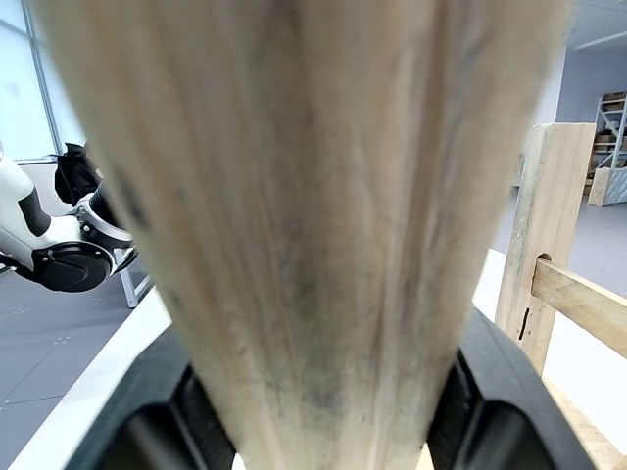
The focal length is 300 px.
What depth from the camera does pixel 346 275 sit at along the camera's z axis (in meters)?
0.066

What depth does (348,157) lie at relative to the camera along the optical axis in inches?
3.13

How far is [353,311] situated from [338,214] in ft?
0.079

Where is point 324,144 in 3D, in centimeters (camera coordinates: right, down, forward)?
(0.0, -2.6, 7.3)

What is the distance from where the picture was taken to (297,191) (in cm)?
5.9

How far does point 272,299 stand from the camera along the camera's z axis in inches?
2.67

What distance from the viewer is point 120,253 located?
353 mm

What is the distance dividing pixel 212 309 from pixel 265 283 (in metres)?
0.015

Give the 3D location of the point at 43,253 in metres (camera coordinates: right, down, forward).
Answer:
(-0.308, 0.004, 0.324)

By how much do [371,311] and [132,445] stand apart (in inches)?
2.67

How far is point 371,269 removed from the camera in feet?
0.218

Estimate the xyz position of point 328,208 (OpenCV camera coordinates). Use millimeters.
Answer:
(1, -8, 61)

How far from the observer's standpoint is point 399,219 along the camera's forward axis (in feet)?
0.205

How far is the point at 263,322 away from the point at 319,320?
1.3 cm

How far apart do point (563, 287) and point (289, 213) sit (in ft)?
0.772

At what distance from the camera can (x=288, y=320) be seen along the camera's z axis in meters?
0.070

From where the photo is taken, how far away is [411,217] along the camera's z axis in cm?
6.4

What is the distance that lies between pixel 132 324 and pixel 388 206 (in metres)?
0.558
